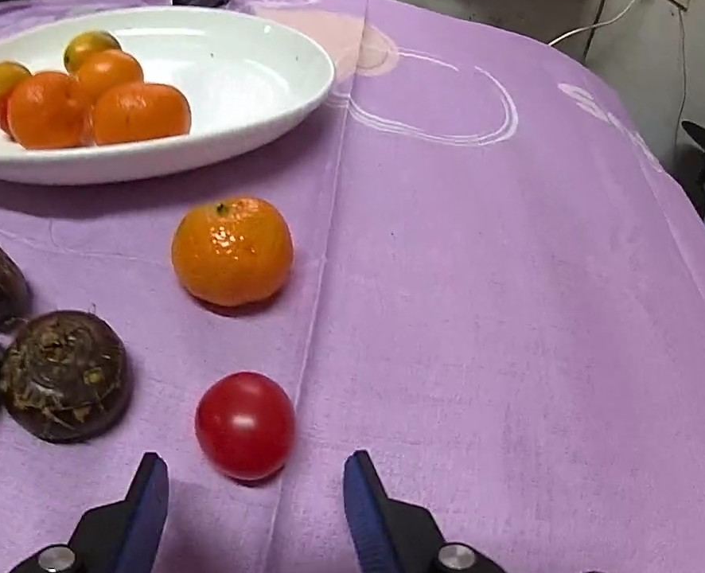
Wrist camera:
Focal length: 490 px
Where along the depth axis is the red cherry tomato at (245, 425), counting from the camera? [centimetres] 12.0 cm
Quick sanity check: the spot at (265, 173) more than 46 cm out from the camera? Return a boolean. false
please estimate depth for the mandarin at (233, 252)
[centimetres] 15.8 cm
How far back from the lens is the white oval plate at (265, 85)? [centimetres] 29.6 cm
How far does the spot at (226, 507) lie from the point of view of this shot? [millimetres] 122 mm
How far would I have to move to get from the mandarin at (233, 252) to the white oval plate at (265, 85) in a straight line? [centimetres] 18.3 cm
